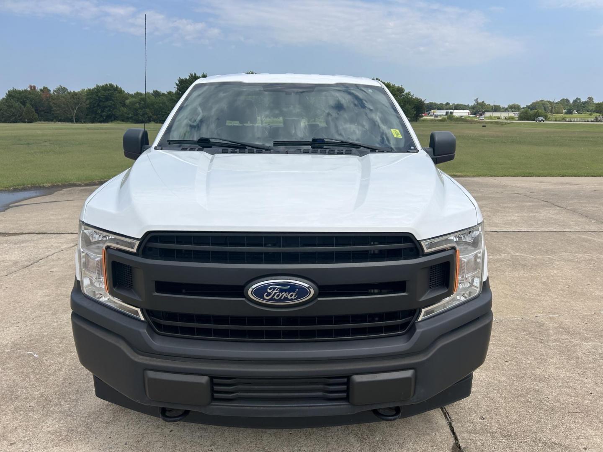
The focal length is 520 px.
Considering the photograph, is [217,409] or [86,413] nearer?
[217,409]

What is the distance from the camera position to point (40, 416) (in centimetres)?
290

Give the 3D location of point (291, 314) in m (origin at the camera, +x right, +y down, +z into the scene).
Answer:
(-0.04, 0.37, 2.13)

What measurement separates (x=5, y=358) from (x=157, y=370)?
204 centimetres

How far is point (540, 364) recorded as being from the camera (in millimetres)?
3533

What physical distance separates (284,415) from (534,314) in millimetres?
3054

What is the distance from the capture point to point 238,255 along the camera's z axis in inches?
84.7

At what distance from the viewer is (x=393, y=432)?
9.03 feet

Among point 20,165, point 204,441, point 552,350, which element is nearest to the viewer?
point 204,441

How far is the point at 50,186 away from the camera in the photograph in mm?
12047

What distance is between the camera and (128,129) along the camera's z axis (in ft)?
12.2

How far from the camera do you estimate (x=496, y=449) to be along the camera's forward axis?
2625 millimetres

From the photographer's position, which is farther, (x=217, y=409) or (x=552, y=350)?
(x=552, y=350)

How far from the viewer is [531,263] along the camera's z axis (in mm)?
5926

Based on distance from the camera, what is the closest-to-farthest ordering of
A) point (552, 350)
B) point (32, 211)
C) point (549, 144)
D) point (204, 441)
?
point (204, 441) → point (552, 350) → point (32, 211) → point (549, 144)

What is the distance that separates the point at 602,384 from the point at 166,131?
3.35m

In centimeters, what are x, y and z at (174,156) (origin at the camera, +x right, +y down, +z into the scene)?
(-77, -43, 315)

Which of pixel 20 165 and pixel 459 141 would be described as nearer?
pixel 20 165

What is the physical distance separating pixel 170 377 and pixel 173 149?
1.69 m

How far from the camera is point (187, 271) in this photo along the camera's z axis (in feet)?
6.95

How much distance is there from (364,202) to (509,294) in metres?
3.17

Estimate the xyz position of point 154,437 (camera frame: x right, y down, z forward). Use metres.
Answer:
(-0.77, 1.11, 2.71)

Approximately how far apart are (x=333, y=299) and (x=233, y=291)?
1.38 feet
